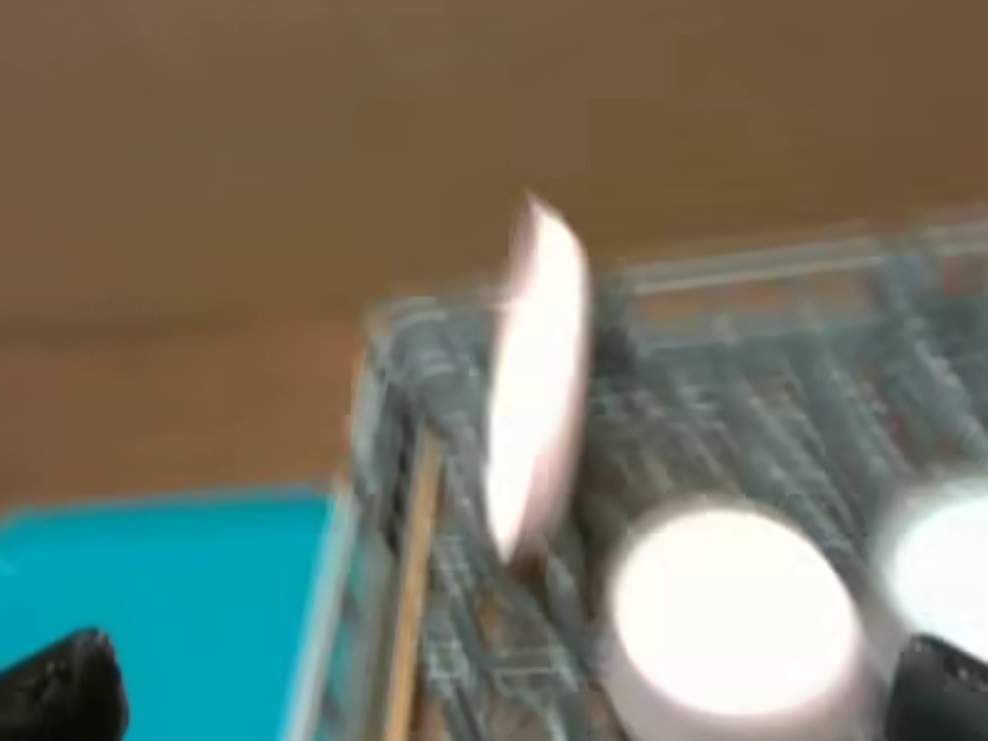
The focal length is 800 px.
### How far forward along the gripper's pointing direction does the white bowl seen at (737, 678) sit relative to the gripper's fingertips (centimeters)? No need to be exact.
approx. 17 centimeters

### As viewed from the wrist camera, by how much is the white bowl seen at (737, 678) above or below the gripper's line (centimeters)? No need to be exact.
down by 17 centimeters

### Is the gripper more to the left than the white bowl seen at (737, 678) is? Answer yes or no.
yes

